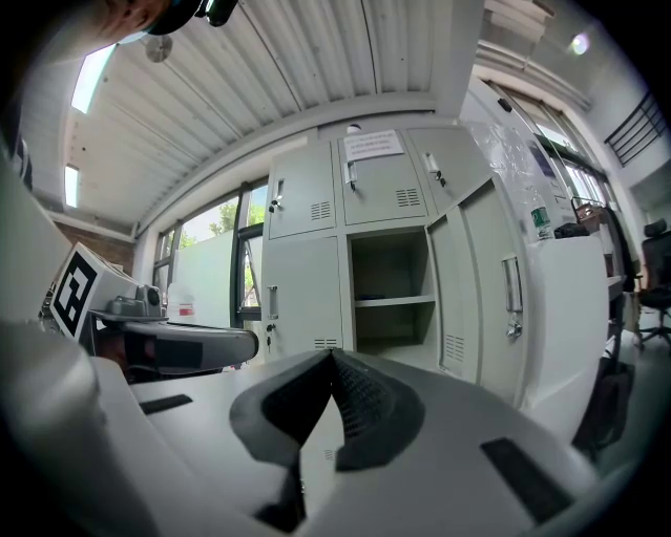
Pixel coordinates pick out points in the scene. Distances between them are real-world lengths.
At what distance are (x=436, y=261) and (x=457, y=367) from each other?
28.9 centimetres

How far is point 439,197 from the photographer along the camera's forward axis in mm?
433

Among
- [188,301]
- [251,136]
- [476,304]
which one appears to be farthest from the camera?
[251,136]

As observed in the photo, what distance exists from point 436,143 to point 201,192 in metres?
2.48

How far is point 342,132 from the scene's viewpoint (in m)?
1.14

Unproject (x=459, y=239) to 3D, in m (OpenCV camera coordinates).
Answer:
(0.280, -0.066, 0.305)

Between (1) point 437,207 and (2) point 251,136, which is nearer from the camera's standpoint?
(1) point 437,207

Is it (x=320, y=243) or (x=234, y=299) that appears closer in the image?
(x=320, y=243)

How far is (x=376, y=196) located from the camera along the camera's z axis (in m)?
0.48

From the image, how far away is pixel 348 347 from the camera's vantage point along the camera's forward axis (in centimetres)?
42.9

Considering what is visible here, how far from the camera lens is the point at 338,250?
0.48 m

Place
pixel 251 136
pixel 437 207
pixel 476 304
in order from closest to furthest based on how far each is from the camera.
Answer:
pixel 476 304 < pixel 437 207 < pixel 251 136

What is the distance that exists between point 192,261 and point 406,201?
100.58 inches

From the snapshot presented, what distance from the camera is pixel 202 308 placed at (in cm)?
158.9

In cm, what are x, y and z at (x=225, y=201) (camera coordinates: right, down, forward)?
(-145.8, -89.1, 177.2)

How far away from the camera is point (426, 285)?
1.727ft

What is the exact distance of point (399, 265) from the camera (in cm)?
81.1

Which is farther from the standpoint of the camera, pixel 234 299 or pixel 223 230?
pixel 223 230

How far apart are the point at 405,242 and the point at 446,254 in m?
0.28

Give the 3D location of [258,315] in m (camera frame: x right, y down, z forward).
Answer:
(-0.710, 0.432, 1.354)

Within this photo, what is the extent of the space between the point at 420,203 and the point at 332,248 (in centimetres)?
31.2

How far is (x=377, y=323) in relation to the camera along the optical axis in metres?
0.80

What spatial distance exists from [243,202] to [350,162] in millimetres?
1530
